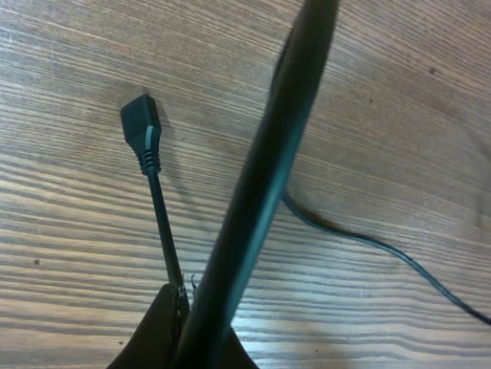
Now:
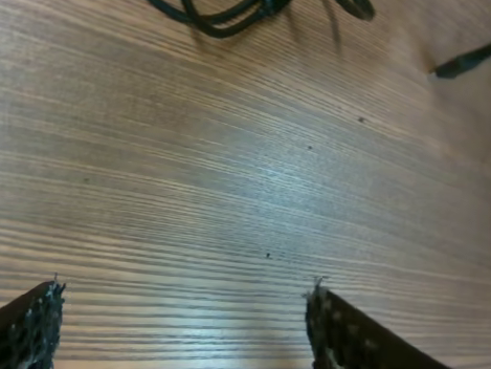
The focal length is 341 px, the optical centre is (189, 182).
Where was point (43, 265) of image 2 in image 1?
[89, 214]
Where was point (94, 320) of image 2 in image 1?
[138, 272]
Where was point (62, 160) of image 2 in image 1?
[109, 104]
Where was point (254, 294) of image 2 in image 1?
[300, 255]
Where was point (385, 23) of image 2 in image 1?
out of view
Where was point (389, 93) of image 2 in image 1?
[470, 40]
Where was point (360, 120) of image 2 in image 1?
[432, 71]
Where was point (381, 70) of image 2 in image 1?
[464, 12]
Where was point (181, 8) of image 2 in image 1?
out of view
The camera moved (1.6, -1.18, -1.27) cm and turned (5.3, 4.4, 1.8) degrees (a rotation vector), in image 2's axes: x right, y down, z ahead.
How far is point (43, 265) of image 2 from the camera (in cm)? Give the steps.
In image 1: (89, 214)
Lens distortion: small
Without the rotation = (89, 214) rotated by (-5.3, -4.4, -1.8) degrees = (60, 251)
Disparity in x = 60 - 43 = 17 px
Pixels from centre = 60 - 189 = -129 px
Depth = (focal length * move right - pixels from centre * move ahead) / disparity = (341 * 1.6 - (-129) * (-1.27)) / 17 = (545.6 - 163.83) / 17 = 381.77 / 17 = 22.5 cm
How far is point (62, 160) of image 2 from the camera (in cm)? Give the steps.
In image 1: (109, 104)
Lens distortion: small
Without the rotation = (109, 104) rotated by (-5.3, -4.4, -1.8) degrees = (80, 138)
Disparity in y = 138 - 160 = -22 px
Pixels from centre = 138 - 182 = -44 px
Depth = (focal length * move down - pixels from centre * move ahead) / disparity = (341 * (-1.18) - (-44) * (-1.27)) / (-22) = (-402.38 - 55.88) / (-22) = -458.26 / (-22) = 20.8 cm
